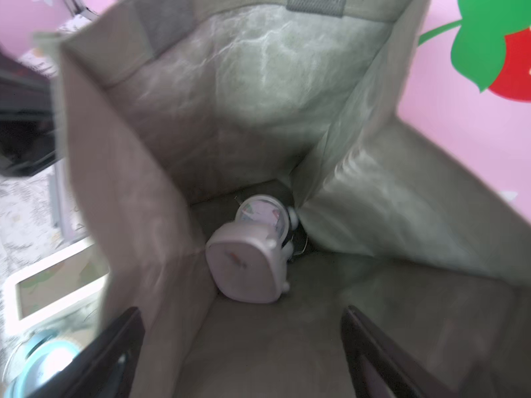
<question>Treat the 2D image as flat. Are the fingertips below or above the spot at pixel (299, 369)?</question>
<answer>Above</answer>
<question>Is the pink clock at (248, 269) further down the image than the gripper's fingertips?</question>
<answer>No</answer>
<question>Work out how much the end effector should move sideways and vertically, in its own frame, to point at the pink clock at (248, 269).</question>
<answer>Right by 0.006 m and down by 0.100 m</answer>
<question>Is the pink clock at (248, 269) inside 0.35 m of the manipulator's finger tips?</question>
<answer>Yes</answer>
